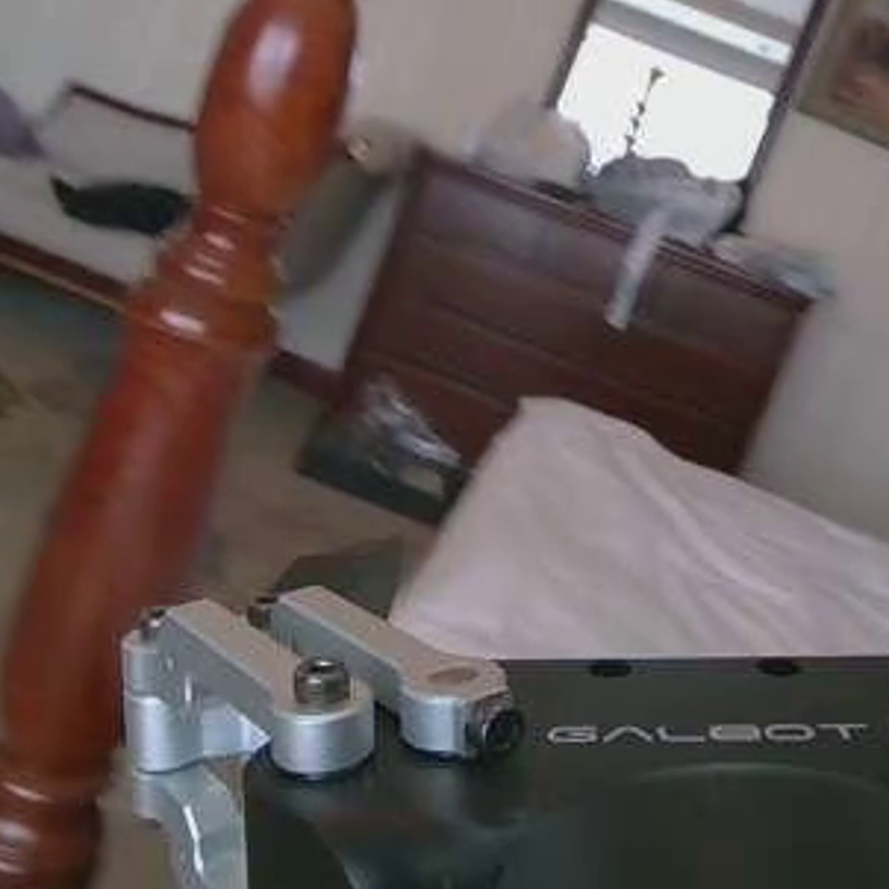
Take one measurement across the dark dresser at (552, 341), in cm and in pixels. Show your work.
True size ≈ 112.9 cm
Edge pixels: (377, 281), (761, 414)
Size in pixels = √((761 - 377)² + (414 - 281)²) = 406 px
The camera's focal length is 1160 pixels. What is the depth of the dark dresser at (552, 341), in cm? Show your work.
Distance = focal length · true size / size in pixels = 1160 · 112.9 / 406 = 322.6 cm
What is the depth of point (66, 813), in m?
0.675
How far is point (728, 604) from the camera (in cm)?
119.0
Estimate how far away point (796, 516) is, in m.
1.694
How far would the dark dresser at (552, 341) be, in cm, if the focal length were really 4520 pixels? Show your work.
Distance = focal length · true size / size in pixels = 4520 · 112.9 / 406 = 1256.9 cm
